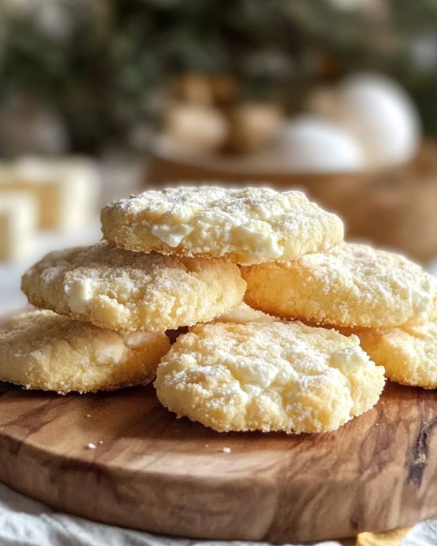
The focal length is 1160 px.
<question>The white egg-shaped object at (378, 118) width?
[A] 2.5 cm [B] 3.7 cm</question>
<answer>B</answer>
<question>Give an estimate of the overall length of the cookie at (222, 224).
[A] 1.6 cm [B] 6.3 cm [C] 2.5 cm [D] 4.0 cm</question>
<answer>B</answer>
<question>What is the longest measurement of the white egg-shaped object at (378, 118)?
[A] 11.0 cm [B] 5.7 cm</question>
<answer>B</answer>
